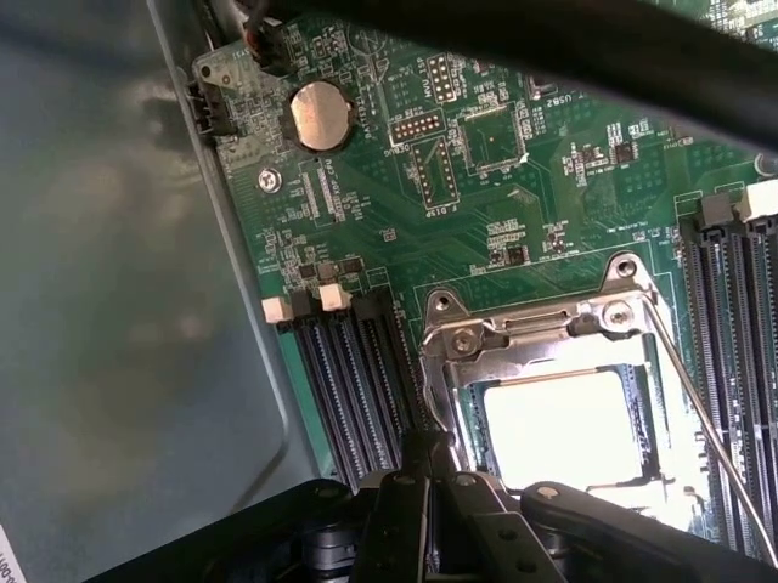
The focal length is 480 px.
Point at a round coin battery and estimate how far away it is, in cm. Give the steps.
Position in the image: (319, 118)
Edges: (313, 81), (331, 148)
Size in pixels = sqrt((331 - 313)^2 + (148 - 81)^2) = 69 px
Physical size: about 2.0 cm
Depth = focal length * physical size / size in pixels = 480 * 2.0 / 69 = 13.9 cm
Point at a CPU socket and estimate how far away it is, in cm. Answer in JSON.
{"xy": [547, 334], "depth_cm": 14.5}
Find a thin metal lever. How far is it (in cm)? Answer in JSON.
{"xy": [705, 420], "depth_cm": 14.4}
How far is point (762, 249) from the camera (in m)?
0.127
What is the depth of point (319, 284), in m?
0.167
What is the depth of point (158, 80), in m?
0.145
